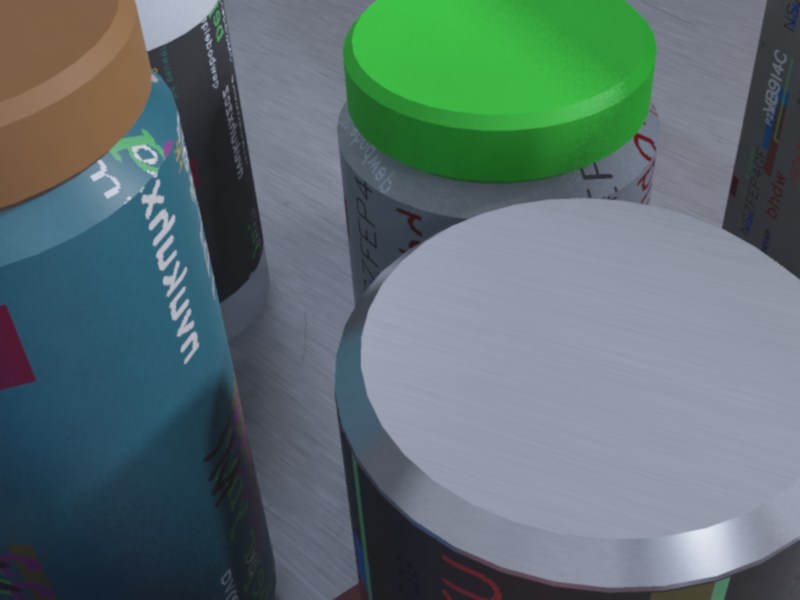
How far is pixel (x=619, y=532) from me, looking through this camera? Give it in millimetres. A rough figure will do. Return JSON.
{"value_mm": 129}
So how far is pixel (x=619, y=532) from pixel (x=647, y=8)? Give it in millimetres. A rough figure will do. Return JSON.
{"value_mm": 358}
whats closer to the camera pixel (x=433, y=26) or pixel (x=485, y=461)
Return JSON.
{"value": "pixel (x=485, y=461)"}
